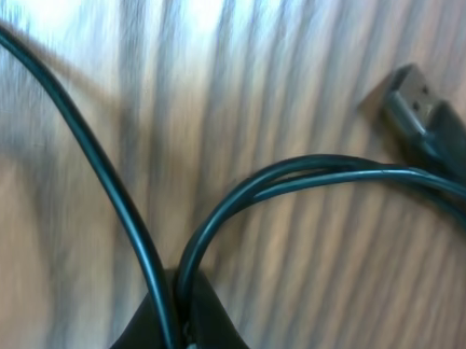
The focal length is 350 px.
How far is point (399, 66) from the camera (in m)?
0.093
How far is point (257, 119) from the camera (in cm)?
9.5
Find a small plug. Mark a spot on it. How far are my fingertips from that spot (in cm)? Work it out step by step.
Where the fingertips would meet: pixel (181, 289), depth ≈ 9.5 cm
Small plug: pixel (439, 148), depth ≈ 9.1 cm
Ahead = object depth - fingertip depth = 9.1 - 9.5 = -0.4 cm
Right of the fingertips ≈ 6.7 cm
Down from the fingertips ≈ -3.8 cm
Straight-line distance = √(ahead² + right² + down²) = √((-0.4)² + 6.7² + (-3.8)²) = 7.7 cm
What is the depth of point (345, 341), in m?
0.109
